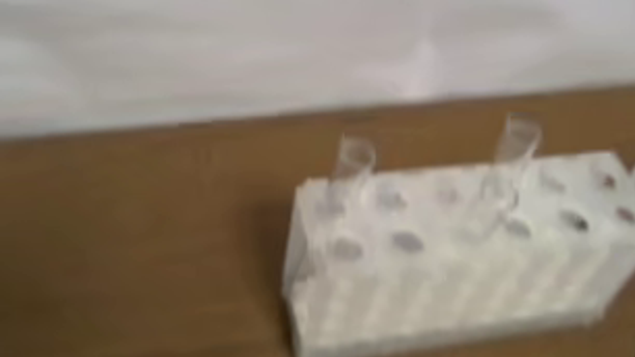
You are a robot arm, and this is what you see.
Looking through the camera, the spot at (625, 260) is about 13.9 inches away.
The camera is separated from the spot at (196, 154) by 17.7 inches.
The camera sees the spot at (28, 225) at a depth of 15.7 inches.
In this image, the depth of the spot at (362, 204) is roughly 12.8 inches.
